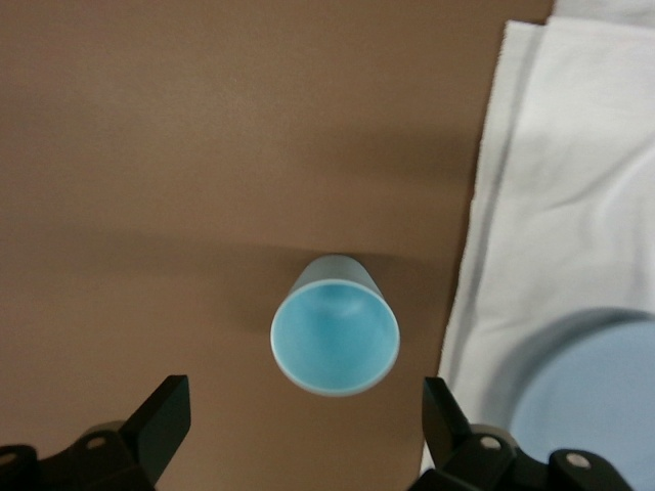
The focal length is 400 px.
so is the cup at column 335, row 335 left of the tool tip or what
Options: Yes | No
No
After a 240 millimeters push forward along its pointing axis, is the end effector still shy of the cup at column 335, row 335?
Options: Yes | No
No
